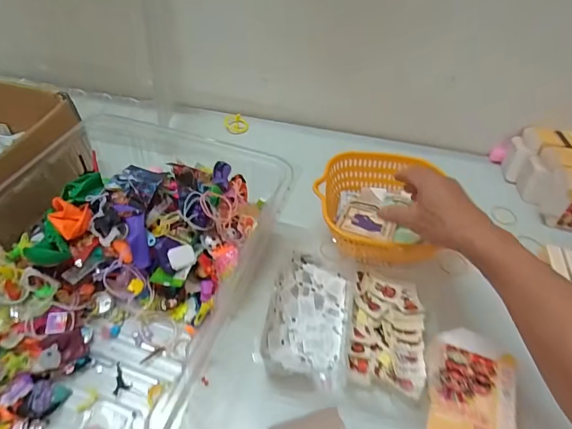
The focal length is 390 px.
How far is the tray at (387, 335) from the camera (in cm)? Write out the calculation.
Endpoints: (400, 281), (391, 387)
True span ≈ 13.7 cm
Apparent span = √((400 - 391)² + (387 - 281)²) = 106 px
Depth = focal length × true span / apparent span = 390 × 13.7 / 106 = 50.4 cm
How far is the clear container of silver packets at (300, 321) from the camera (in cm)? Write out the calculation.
Endpoints: (308, 254), (308, 377)
True span ≈ 16.1 cm
Apparent span = 377 - 254 = 123 px
Depth = focal length × true span / apparent span = 390 × 16.1 / 123 = 51.0 cm
